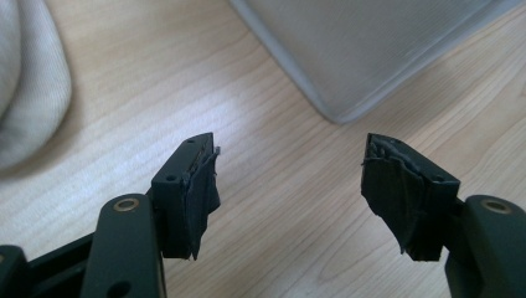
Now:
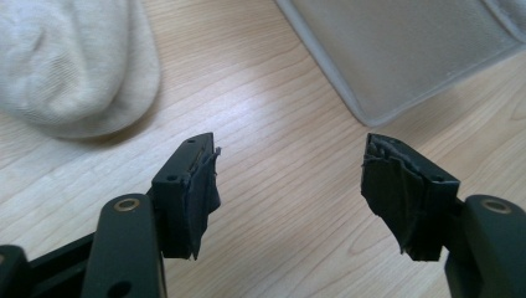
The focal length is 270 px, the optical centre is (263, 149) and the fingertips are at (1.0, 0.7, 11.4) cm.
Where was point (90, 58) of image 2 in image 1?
out of view
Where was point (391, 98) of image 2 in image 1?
[352, 89]
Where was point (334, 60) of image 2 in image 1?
[286, 48]
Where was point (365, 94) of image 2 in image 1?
[324, 87]
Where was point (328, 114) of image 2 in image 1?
[289, 112]
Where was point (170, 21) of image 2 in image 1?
[87, 24]
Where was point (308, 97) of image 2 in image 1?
[262, 95]
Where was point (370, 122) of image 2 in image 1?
[337, 118]
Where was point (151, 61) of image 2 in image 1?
[58, 75]
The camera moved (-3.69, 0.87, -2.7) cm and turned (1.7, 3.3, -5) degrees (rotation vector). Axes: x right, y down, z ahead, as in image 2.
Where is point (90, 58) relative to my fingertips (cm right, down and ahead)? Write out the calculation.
Same point in image 1: out of view, so can't triangulate
Estimated depth ≈ 11.3 cm
Right of the camera = (x − centre x) × depth / focal length = (90 − 263) × 11.3 / 270 = -7.2 cm
Down from the camera = (y − centre y) × depth / focal length = (58 − 149) × 11.3 / 270 = -3.8 cm
From the fingertips = (right, down, depth) − fingertips = (-7.2, -3.8, 11.3) − (1.0, 0.7, 11.4) = (-8.2, -4.5, -0.1) cm
Is that point where the fingertips would close? no
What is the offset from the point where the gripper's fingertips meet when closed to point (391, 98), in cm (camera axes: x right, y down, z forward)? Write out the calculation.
Same point in image 1: (352, 89)
Lens distortion: small
Without the rotation = (352, 89) rotated by (-1.7, -3.3, 5) degrees = (339, 105)
Shift in x = 339 − 391 = -52 px
Pixels from centre = 339 − 263 = 76 px
Depth = (focal length × move right − pixels from centre × move ahead) / shift = (270 × (-3.69) − 76 × (-2.7)) / (-52) = (-996.3 − (-205.2)) / (-52) = -791.1 / (-52) = 15.2 cm
Right of the camera = (x − centre x) × depth / focal length = (391 − 263) × 15.2 / 270 = 7.2 cm
Down from the camera = (y − centre y) × depth / focal length = (98 − 149) × 15.2 / 270 = -2.9 cm
From the fingertips = (right, down, depth) − fingertips = (7.2, -2.9, 15.2) − (1.0, 0.7, 11.4) = (6.2, -3.6, 3.8) cm
Is that point where the fingertips would close? no
